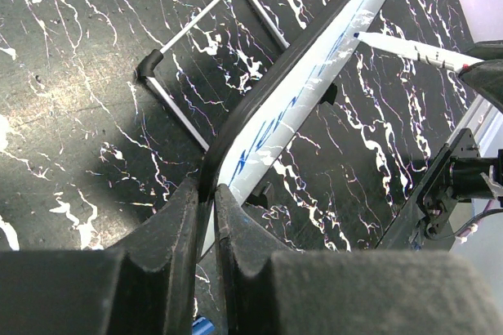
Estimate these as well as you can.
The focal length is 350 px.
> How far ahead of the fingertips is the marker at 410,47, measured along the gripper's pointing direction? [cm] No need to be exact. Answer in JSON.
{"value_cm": 9}
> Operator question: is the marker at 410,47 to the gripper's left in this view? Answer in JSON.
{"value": false}
